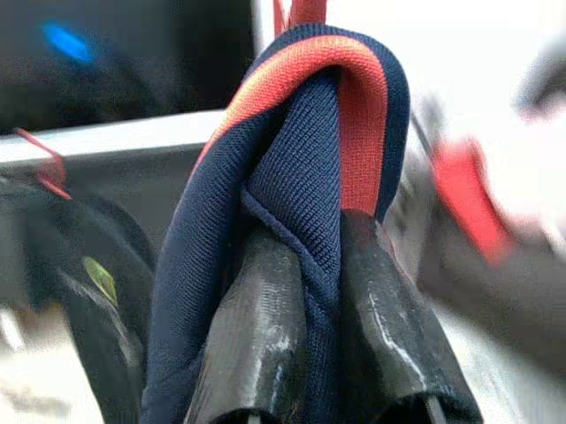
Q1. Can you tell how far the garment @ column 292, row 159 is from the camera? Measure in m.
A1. 0.072

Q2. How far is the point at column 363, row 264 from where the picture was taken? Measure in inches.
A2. 2.6

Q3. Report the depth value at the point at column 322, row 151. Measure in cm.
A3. 7.2

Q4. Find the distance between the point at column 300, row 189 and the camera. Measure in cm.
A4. 7.1

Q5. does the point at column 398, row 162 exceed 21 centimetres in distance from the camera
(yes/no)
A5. no

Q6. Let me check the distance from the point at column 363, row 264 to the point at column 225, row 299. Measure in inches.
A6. 1.0

